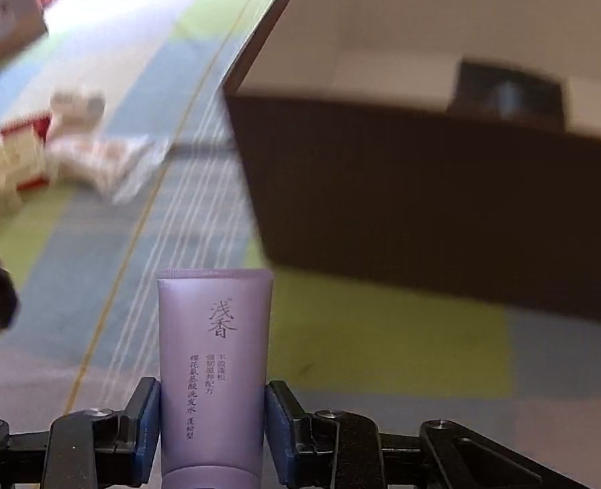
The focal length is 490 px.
| pixel (385, 30) or pixel (599, 356) in front | pixel (599, 356) |
| distance from camera to pixel (519, 440) (centimeters) | 20.6 |
| pixel (291, 233) depth (from camera) (centimeters) | 25.2 |
| nearest to cam (pixel (375, 29)|pixel (252, 431)) | pixel (252, 431) |
| pixel (191, 81) depth estimate (centimeters) | 41.9 |
| Euclidean distance pixel (291, 233) to pixel (252, 431) (centimeters) | 14.4 |
